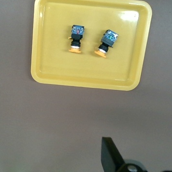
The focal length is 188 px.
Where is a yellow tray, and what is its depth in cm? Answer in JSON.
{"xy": [45, 67], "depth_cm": 59.6}
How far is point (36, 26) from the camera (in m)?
0.547
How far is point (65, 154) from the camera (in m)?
0.662
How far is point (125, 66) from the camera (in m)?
0.593
